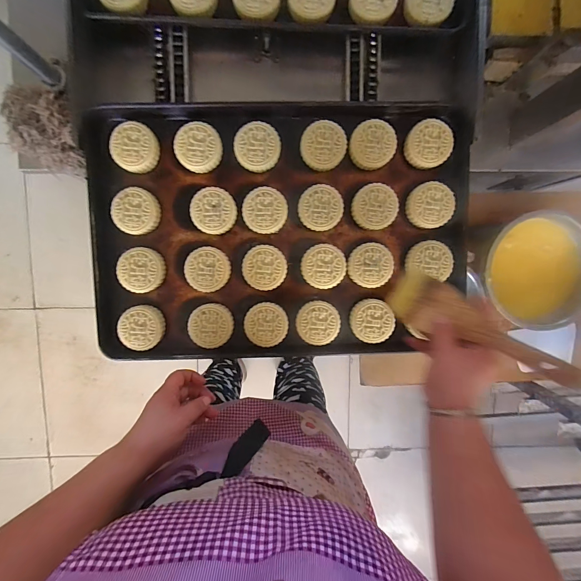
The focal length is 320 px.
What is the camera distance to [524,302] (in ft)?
2.268

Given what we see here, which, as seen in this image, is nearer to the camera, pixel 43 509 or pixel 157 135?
pixel 43 509

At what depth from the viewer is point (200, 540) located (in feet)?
0.681

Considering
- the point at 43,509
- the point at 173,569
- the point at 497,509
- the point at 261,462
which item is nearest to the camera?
the point at 173,569

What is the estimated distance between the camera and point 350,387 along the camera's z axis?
1299mm

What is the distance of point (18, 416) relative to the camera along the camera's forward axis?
1233mm

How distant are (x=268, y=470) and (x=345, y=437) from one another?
1011 mm

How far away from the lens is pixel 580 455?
1.367 meters

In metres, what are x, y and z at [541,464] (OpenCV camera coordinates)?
(1.140, 0.788, 1.471)

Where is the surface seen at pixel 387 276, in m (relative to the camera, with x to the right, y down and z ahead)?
(0.158, -0.023, 0.518)

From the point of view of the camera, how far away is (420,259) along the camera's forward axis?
0.520 metres

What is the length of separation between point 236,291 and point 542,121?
1.777 ft

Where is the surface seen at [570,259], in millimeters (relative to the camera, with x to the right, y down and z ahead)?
(566, -63, 651)

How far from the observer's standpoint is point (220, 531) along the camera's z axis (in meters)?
0.216

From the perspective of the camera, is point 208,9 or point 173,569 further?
point 208,9

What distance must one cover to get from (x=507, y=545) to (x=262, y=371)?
97.1 cm

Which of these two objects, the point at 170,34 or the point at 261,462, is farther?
the point at 170,34

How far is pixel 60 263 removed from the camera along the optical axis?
121.4cm

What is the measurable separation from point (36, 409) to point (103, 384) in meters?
0.261

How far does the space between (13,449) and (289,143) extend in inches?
61.57

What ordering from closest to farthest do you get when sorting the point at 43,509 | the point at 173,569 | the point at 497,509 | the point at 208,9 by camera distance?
the point at 173,569 < the point at 43,509 < the point at 497,509 < the point at 208,9

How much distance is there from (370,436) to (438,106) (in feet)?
4.007

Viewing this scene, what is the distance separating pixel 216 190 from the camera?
0.498 metres
